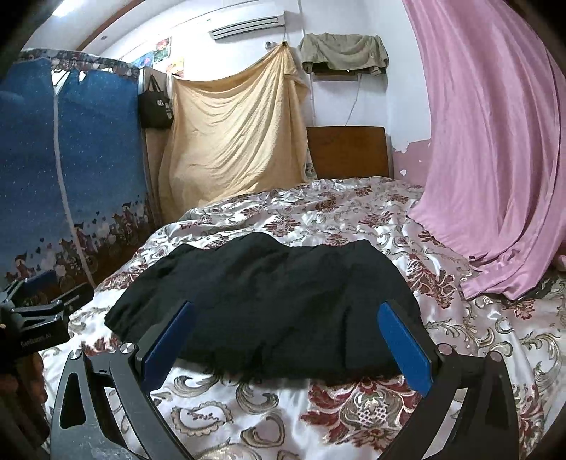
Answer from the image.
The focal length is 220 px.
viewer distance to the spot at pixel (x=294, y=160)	177.6 cm.
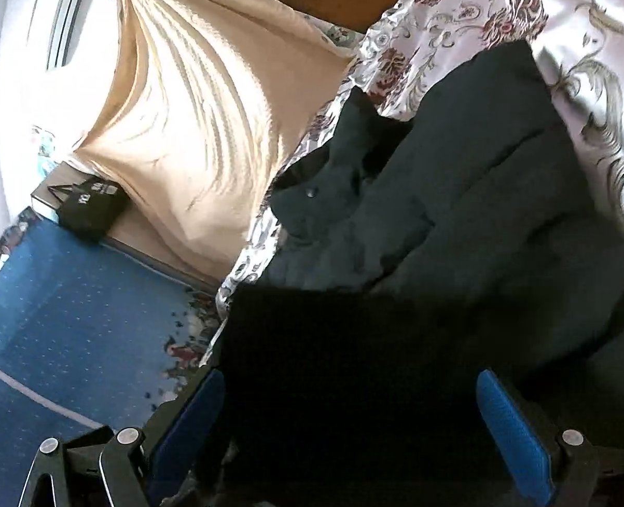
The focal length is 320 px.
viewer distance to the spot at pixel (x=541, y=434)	5.6 cm.
